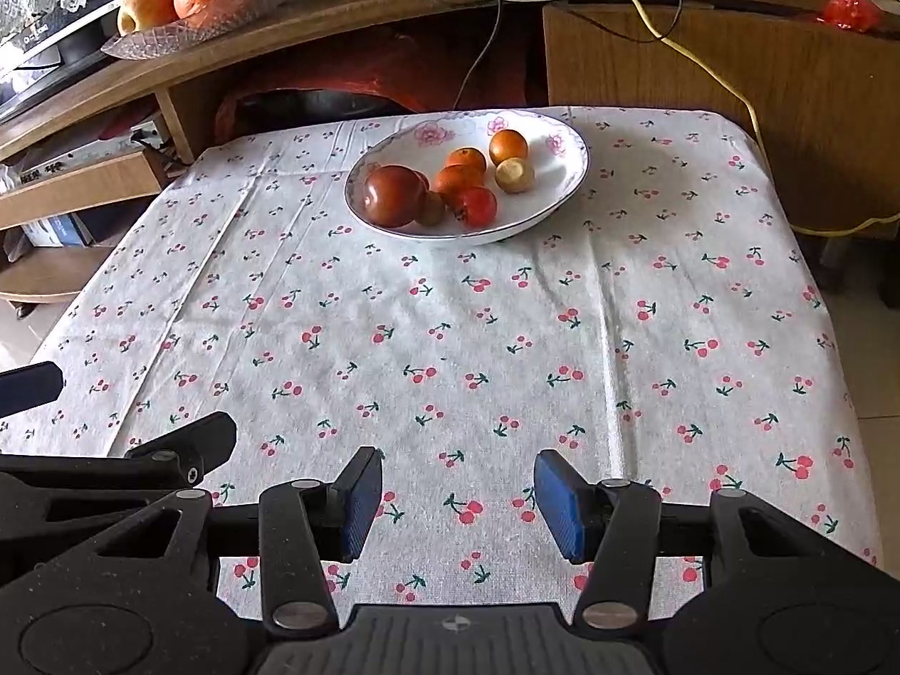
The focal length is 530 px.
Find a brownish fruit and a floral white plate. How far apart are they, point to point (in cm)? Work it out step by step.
Brownish fruit: at (394, 195), depth ~ 33.5 cm
Floral white plate: at (557, 150), depth ~ 39.9 cm
Offset in the image plane ~ 13.2 cm
Depth offset = 39.9 - 33.5 = 6.4 cm
Total distance = sqrt(offset in the image plane**2 + depth offset**2) = sqrt(13.2**2 + 6.4**2) = 14.7 cm
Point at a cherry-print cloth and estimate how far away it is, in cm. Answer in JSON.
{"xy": [652, 333], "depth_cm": 28.6}
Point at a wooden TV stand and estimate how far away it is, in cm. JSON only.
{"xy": [846, 121], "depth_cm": 40.0}
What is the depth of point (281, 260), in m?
0.39
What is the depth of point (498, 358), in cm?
29.5
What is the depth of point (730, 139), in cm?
39.7
